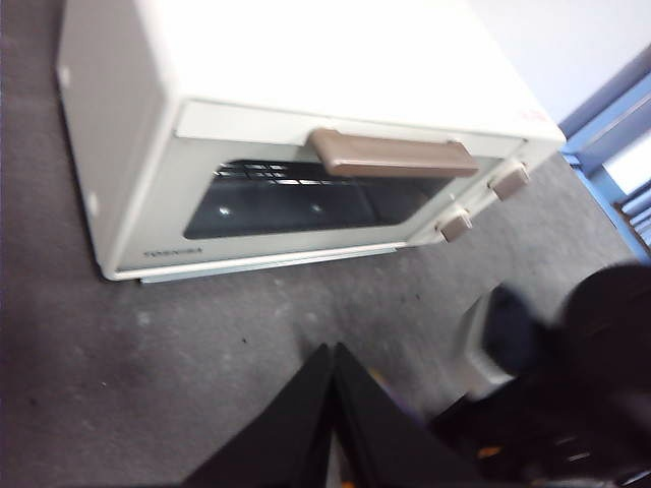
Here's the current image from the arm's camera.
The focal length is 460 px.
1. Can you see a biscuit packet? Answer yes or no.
no
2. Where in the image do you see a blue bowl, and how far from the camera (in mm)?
I can't answer that: there isn't a blue bowl in the photo.
